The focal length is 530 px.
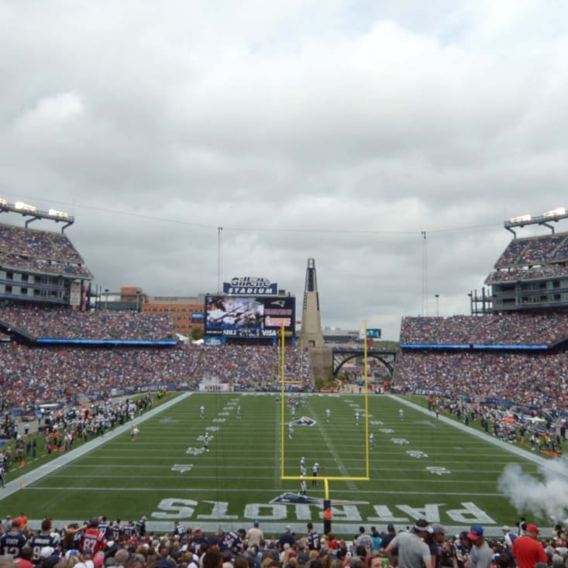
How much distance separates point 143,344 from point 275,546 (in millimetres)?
57309

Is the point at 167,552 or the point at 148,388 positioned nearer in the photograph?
the point at 167,552

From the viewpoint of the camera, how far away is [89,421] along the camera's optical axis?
32.6m

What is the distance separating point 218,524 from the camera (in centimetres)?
1727

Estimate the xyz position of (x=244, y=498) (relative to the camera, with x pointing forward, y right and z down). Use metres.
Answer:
(20.26, -1.54, 8.29)

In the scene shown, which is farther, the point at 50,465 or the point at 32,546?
the point at 50,465

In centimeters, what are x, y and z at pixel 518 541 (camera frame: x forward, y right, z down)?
(888, 391, 431)

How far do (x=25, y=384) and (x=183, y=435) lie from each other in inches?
817

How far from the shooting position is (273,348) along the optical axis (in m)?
68.4

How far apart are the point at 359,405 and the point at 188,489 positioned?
28.1 meters

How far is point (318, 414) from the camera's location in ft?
139

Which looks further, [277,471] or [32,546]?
[277,471]

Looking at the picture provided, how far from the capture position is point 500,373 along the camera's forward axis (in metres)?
57.1

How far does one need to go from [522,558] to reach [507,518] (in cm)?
1124

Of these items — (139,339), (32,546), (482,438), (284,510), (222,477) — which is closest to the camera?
(32,546)

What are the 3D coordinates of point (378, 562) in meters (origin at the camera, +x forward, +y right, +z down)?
(6.22, 1.11, 3.30)

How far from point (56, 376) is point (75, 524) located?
3727 cm

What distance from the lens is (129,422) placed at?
119 feet

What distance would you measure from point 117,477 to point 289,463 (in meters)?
8.15

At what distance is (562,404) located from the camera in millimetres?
43486

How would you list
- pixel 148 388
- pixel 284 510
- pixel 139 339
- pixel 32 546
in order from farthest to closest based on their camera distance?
pixel 139 339
pixel 148 388
pixel 284 510
pixel 32 546

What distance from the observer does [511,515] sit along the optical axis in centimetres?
1885

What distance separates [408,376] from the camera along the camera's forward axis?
64.7 m
